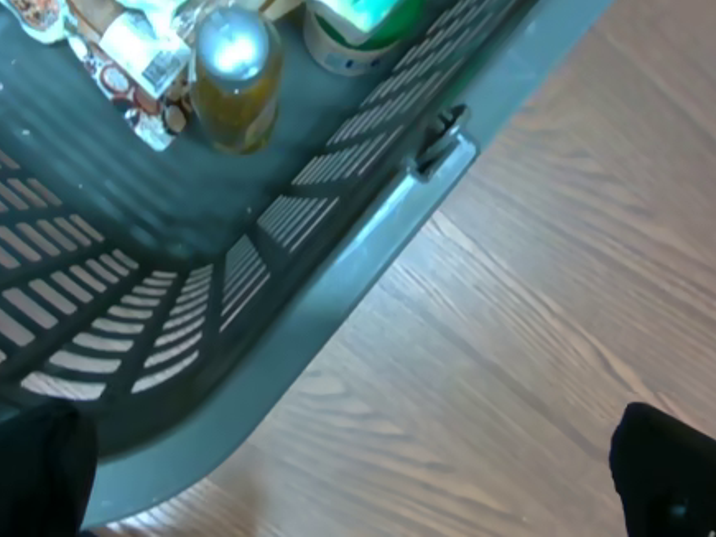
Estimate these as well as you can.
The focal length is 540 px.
Input: Where along the depth axis is the small bottle @ (236, 68), counting from the camera?
A) 39.0 centimeters
B) 22.6 centimeters
Output: B
Input: What left/right and up/down correction puts the small bottle @ (236, 68) dead ahead of the jaws?
A) left by 4.3 centimeters, down by 3.9 centimeters
B) right by 4.3 centimeters, up by 3.9 centimeters
C) right by 4.3 centimeters, down by 3.9 centimeters
D) left by 4.3 centimeters, up by 3.9 centimeters
Output: D
